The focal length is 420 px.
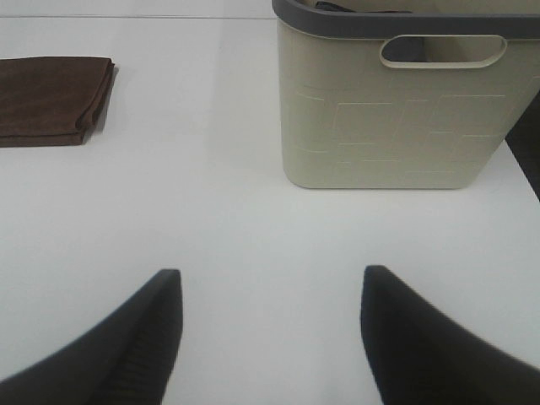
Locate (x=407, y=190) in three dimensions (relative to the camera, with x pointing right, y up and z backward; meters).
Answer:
(0.154, -0.003, -0.476)

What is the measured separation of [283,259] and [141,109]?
291 millimetres

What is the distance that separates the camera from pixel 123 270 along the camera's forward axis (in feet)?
1.321

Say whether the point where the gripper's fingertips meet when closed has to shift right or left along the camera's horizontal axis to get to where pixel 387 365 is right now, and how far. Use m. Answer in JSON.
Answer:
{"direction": "right", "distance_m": 0.028}

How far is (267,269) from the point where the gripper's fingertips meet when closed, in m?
0.291

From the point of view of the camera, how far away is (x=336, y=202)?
0.464 metres

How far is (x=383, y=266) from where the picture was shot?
407 mm

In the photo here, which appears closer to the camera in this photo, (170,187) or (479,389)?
(479,389)

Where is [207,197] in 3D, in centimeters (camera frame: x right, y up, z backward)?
(-6.9, -1.0, -46.5)

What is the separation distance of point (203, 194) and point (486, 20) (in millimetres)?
308

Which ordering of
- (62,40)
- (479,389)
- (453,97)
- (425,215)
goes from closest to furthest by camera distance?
(479,389)
(453,97)
(425,215)
(62,40)

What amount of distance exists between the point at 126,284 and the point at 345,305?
7.96 inches

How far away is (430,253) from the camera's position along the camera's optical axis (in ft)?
1.389

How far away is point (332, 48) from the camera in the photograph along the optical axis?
1.048ft

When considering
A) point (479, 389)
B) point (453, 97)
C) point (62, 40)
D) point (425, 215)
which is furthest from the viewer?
point (62, 40)

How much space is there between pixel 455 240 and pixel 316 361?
19.3cm

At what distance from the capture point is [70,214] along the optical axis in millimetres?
444

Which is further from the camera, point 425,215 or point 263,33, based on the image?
point 263,33

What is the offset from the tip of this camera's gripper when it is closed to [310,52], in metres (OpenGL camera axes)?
(0.031, 0.136, -0.206)

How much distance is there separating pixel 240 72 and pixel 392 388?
1.868ft

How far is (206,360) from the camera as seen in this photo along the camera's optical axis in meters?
0.350

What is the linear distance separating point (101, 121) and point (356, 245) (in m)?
0.353

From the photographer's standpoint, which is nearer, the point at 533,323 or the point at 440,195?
the point at 533,323

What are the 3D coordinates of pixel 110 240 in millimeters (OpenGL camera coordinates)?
(-160, -52, -425)

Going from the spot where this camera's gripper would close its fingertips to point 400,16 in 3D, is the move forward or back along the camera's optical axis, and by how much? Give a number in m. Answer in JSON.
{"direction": "forward", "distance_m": 0.177}

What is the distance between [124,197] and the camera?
18.17 inches

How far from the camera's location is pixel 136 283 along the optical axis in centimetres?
39.5
